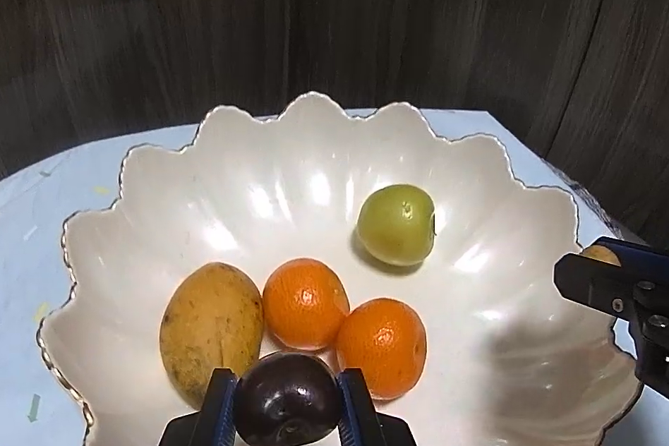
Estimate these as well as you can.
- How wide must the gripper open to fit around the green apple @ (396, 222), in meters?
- Somewhere near 0.05m.
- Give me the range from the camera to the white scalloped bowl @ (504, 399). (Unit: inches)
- 8in.
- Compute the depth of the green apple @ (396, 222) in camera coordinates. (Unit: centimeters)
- 23cm from the camera.
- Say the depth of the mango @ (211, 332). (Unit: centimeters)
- Depth: 19cm.
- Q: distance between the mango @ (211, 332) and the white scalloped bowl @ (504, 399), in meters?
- 0.15m or so.
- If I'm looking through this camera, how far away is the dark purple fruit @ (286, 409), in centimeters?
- Somewhere near 10cm.
